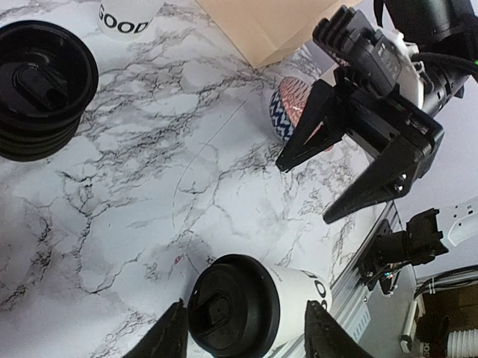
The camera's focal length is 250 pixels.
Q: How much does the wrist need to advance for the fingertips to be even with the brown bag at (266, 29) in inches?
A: 13.3 inches from the fingertips.
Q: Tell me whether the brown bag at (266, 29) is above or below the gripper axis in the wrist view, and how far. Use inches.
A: Shift 6.4 inches up to line up.
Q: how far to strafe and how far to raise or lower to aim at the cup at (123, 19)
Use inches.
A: Move 5.2 inches left and 6.4 inches up.
